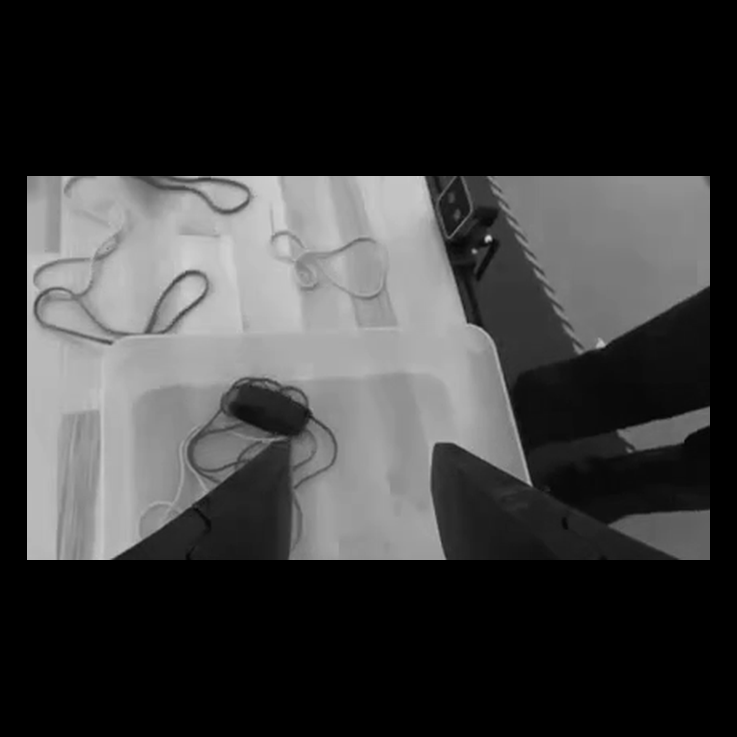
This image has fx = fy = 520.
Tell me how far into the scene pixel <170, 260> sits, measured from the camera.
396 millimeters
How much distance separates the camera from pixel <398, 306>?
441 millimeters
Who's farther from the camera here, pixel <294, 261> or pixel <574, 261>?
pixel <574, 261>
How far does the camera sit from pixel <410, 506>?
376 millimeters
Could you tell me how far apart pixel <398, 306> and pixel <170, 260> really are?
189 millimeters
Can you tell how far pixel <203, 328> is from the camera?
384 millimeters
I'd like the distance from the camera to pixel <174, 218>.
411 millimeters
